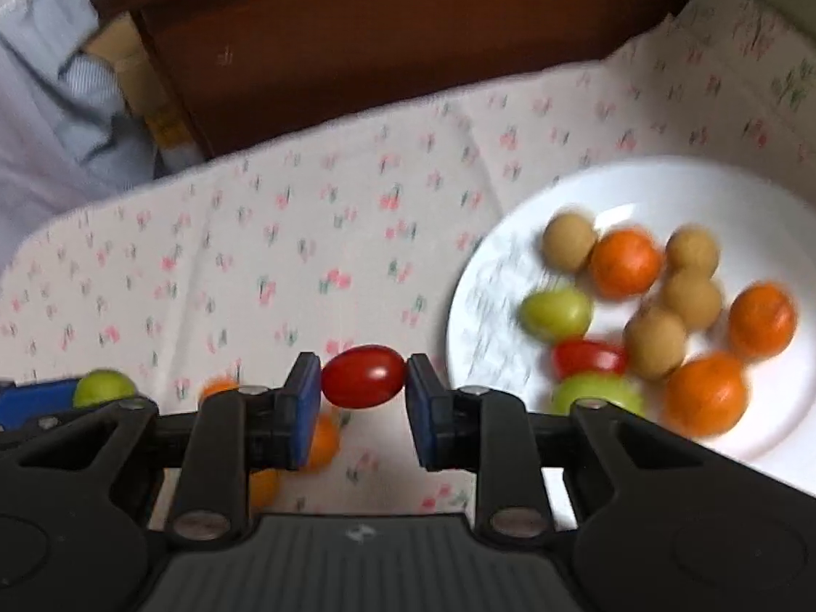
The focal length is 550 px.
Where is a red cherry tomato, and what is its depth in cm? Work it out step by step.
Position in the image: (364, 375)
Opposite edges: (363, 345), (363, 409)
Size in the image = 409 - 345 = 64 px
Real size: about 1.8 cm
Distance from the camera = focal length * real size / size in the image = 550 * 1.8 / 64 = 15.5 cm
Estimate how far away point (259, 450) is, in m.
0.095
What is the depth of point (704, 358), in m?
0.163
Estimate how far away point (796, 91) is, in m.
0.208
